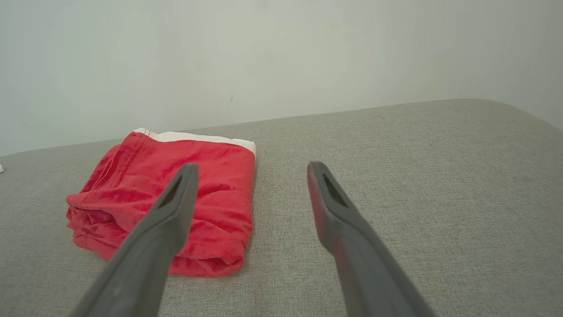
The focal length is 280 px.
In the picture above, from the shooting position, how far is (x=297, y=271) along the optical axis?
0.210 metres

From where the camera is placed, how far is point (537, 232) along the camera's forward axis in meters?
0.221

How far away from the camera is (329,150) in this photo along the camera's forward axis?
342 millimetres

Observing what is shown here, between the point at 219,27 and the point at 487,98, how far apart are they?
57.3 cm

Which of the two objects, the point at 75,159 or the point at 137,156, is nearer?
the point at 137,156

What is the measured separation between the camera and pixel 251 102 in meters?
0.608

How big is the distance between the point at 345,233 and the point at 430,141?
1.010ft

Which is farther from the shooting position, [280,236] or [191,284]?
[280,236]

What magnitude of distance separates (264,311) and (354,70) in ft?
1.639

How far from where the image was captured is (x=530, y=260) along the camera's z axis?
7.98 inches

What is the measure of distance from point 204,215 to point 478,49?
1.989 ft

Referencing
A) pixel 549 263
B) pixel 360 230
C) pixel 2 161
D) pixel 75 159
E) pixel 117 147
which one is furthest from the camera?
pixel 2 161

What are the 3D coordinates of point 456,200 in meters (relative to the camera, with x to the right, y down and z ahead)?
(0.152, 0.037, 0.252)

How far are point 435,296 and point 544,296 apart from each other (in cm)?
6.7

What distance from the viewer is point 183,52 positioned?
552mm

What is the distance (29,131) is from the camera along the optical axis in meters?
0.663

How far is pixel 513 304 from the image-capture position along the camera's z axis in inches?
7.05

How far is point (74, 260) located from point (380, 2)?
23.39 inches

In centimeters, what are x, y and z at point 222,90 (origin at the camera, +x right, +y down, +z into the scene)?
(-13.1, -15.0, 59.6)

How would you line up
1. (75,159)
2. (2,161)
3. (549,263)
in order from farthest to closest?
(2,161)
(75,159)
(549,263)

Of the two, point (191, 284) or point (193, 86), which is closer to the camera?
point (191, 284)

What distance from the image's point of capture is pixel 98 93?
602 mm

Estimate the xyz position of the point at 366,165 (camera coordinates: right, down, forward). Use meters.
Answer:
(0.091, 0.007, 0.307)
